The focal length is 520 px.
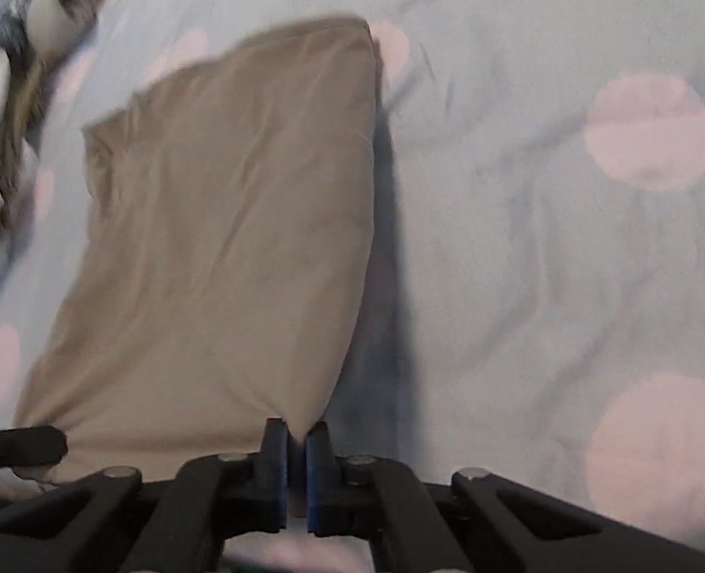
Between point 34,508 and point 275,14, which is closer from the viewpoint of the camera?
point 34,508

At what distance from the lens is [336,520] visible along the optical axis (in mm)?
87

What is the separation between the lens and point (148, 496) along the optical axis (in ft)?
0.262

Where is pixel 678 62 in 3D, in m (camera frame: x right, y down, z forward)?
(0.179, -0.123, 0.226)

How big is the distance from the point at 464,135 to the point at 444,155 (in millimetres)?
16

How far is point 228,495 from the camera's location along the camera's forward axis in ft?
0.282

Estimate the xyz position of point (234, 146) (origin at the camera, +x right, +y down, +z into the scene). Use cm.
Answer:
(-6.4, -7.8, 27.5)

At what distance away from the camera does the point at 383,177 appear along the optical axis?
0.908ft

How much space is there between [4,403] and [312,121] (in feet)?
1.146

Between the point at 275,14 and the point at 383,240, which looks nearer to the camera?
the point at 383,240

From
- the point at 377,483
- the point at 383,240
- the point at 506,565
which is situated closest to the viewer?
the point at 506,565

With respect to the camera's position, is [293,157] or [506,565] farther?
[293,157]

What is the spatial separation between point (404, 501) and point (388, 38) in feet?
0.963

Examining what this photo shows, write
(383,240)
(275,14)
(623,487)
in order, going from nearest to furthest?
(623,487) < (383,240) < (275,14)

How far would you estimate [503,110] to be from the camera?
0.851ft

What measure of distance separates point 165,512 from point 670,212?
23.7 centimetres

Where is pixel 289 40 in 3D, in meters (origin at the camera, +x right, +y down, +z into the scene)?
(-0.035, -0.150, 0.292)

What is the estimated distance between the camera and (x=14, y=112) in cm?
42.0

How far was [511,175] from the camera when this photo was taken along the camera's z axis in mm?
248

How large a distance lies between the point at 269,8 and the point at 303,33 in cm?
9.7

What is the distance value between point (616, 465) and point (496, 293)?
0.311 ft

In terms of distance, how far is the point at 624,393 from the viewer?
0.199m

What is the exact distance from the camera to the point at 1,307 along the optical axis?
1.331ft
